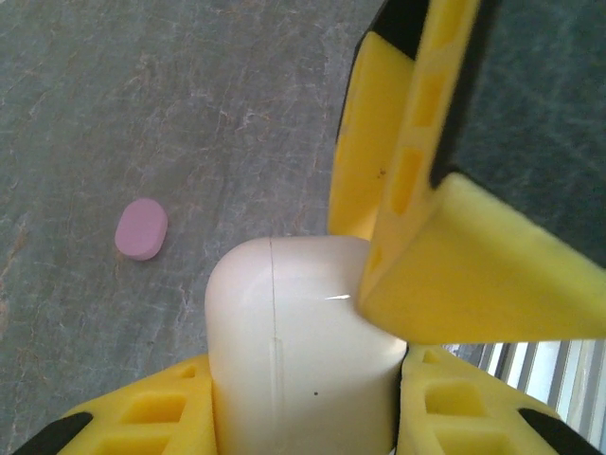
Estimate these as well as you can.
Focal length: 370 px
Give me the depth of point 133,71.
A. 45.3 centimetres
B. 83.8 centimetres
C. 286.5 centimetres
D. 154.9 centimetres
A. 45.3 centimetres
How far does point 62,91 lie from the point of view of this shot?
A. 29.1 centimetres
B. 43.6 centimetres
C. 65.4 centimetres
B. 43.6 centimetres
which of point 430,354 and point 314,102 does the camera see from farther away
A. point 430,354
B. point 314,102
B. point 314,102
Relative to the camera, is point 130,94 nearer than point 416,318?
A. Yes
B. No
B. No
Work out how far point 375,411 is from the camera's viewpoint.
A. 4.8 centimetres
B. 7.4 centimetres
B. 7.4 centimetres
